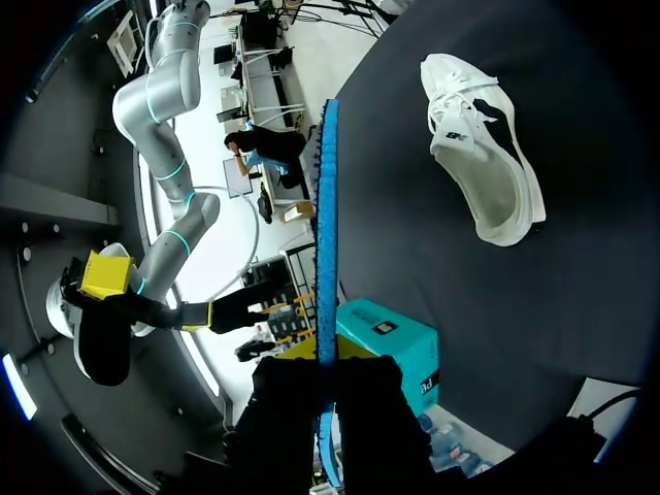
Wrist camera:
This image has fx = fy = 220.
Is the spot at 271,175 or is the spot at 388,95 the farther one from the camera? Answer: It would be the spot at 271,175.
Please report the distance between the lens and the spot at 366,107. Measure in millimetres. Answer: 442 millimeters, roughly.
Depth-wise, the spot at 339,77 or the spot at 504,329: which comes first? Answer: The spot at 504,329 is in front.
Where along the depth axis is the spot at 303,167, counting from the camera? Measure in millimetres. Answer: About 1002 millimeters from the camera.
Depth reading at the spot at 398,285? Measure in millimetres. Answer: Around 571 millimeters.
